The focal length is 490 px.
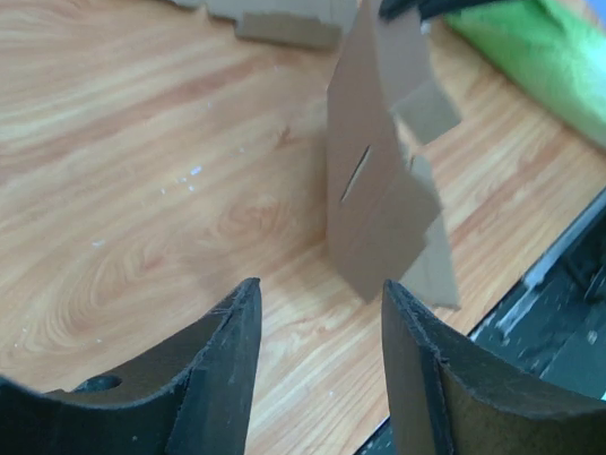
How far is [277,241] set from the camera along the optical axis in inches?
13.38

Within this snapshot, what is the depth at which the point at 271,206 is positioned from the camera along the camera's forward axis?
0.347m

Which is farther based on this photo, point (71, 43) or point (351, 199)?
point (71, 43)

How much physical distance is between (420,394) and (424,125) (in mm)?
149

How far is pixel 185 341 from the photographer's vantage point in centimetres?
9.7

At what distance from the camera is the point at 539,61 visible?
17.99 inches

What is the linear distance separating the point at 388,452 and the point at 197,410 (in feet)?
0.931

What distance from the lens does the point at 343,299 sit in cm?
34.4

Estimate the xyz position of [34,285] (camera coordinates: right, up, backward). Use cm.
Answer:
(-14.9, -3.2, -27.7)

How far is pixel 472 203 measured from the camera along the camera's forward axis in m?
0.421

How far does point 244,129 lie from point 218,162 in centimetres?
3.5

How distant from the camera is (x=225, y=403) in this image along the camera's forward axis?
88 millimetres

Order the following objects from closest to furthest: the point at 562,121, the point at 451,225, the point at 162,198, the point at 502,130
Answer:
the point at 162,198
the point at 451,225
the point at 502,130
the point at 562,121

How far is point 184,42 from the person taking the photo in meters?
0.366

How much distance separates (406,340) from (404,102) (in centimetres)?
13.2

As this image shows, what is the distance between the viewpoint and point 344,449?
30.8 cm

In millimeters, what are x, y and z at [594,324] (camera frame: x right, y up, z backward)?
(258, -86, -419)

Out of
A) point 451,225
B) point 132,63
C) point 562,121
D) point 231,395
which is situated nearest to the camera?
point 231,395

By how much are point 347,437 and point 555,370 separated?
0.633ft

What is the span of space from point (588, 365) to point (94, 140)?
1.380 feet

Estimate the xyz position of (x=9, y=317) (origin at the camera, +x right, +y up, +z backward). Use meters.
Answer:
(-0.157, -0.048, -0.268)

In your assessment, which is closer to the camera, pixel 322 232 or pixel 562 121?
pixel 322 232

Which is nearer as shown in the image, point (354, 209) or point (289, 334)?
point (354, 209)
